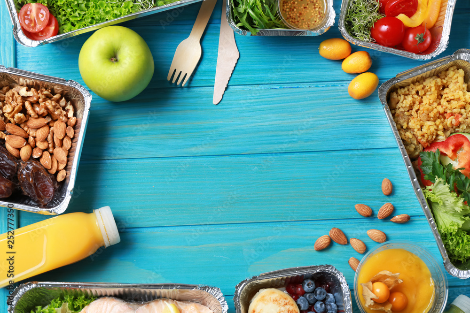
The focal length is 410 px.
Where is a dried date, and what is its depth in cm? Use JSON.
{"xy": [36, 182], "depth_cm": 40.1}
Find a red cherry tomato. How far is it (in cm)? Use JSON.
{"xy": [45, 31], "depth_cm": 43.2}
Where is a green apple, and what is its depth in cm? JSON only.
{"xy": [116, 63], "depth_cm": 40.9}
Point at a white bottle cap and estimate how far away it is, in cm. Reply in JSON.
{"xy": [107, 226], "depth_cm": 41.2}
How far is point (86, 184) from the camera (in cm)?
44.7
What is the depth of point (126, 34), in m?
0.414
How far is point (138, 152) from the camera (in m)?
0.455
